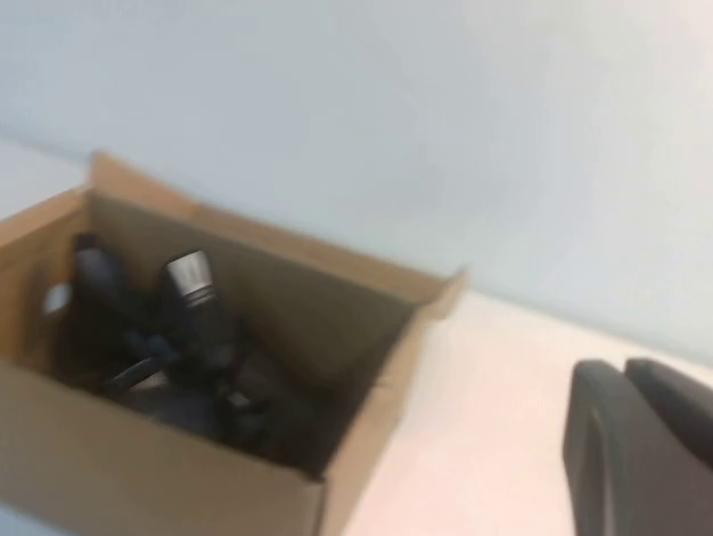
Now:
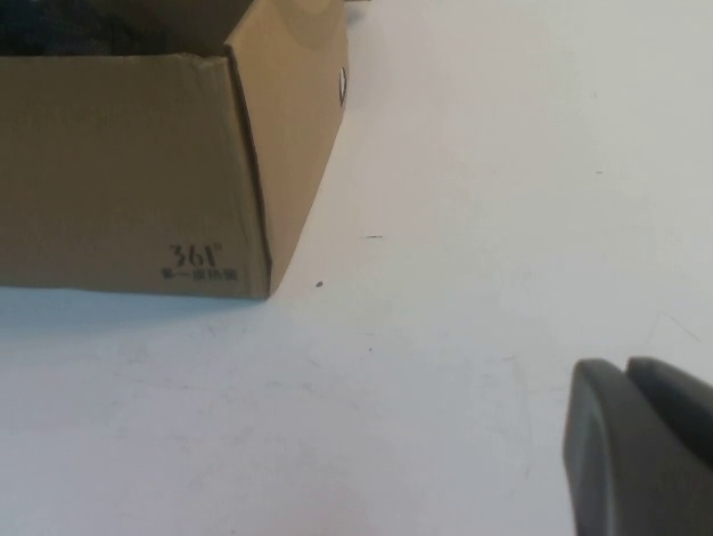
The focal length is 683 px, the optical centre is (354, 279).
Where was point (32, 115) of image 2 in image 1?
[179, 460]
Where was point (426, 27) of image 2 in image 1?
[481, 357]
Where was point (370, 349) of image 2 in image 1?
out of view
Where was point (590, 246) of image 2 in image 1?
out of view
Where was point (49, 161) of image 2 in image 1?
[176, 487]
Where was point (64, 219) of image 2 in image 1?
[166, 520]
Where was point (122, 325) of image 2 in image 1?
out of view
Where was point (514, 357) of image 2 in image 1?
out of view
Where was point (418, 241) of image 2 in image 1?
out of view
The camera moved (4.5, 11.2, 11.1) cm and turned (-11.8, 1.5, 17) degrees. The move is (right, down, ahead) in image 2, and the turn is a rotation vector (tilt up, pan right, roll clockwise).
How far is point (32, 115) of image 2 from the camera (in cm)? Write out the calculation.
In image 1: (179, 460)
Lens distortion: small
Corrected for the turn = (179, 460) rotated by (11.8, -1.5, -17) degrees = (206, 362)
Shift in y = 362 - 115 = 247 px
Pixels from centre = 362 - 279 = 83 px
Depth = (focal length * move down - pixels from centre * move ahead) / shift = (683 * 11.2 - 83 * 11.1) / 247 = (7649.6 - 921.3) / 247 = 6728.3 / 247 = 27.2 cm
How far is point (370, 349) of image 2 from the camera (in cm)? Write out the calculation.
In image 1: out of view, so can't triangulate
Estimated depth ≈ 30.6 cm
